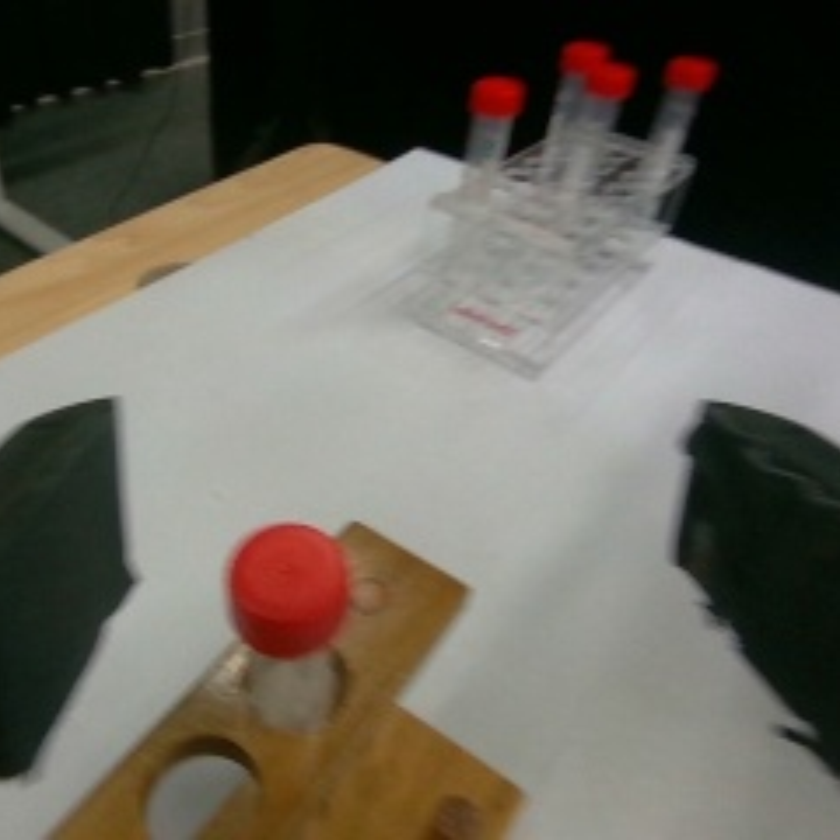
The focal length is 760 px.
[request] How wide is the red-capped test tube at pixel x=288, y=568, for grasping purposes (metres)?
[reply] 0.017 metres
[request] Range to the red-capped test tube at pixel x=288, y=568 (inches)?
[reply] 4.9 inches
